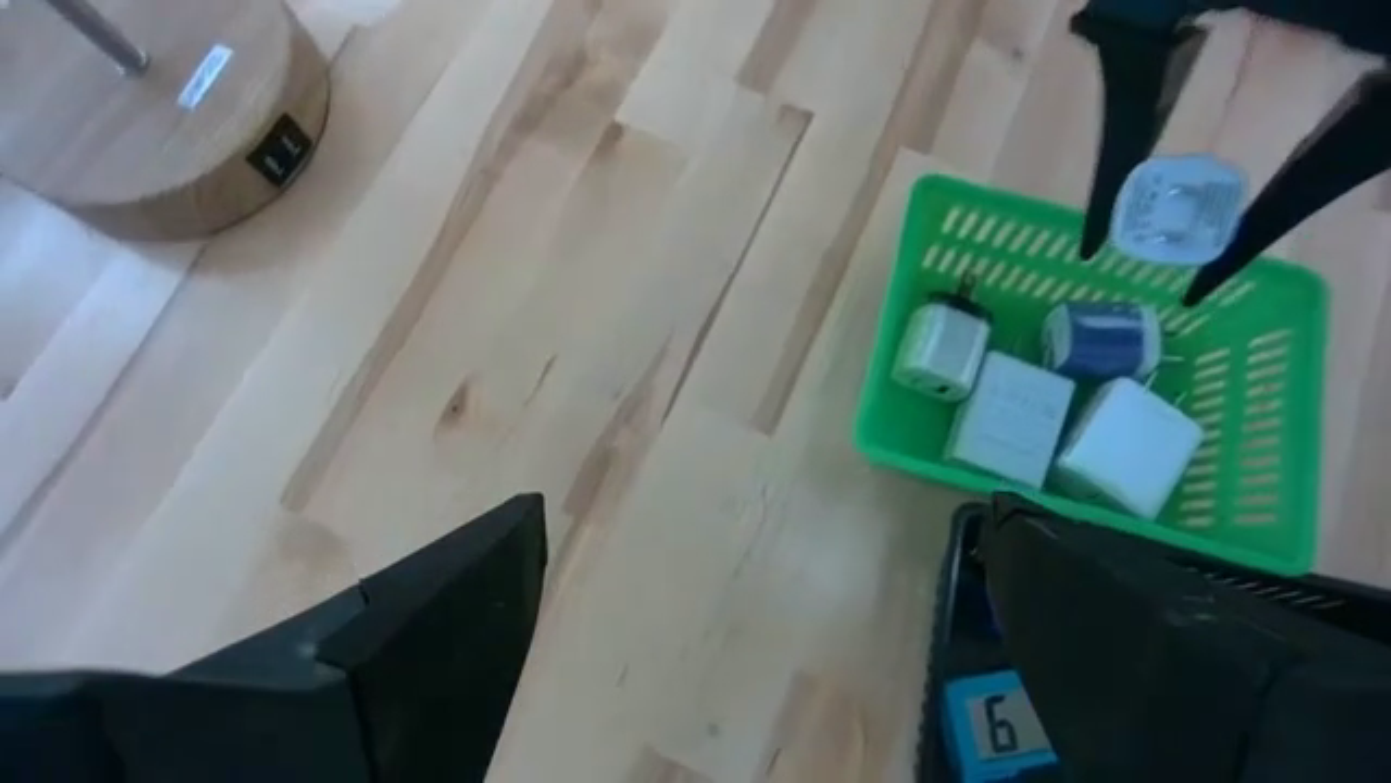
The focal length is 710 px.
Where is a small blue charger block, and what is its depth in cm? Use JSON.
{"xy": [996, 740], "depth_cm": 24.8}
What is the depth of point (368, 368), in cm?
30.3
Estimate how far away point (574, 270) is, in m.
0.315
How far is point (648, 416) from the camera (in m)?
0.296
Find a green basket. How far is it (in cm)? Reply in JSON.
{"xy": [1239, 377], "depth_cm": 26.8}
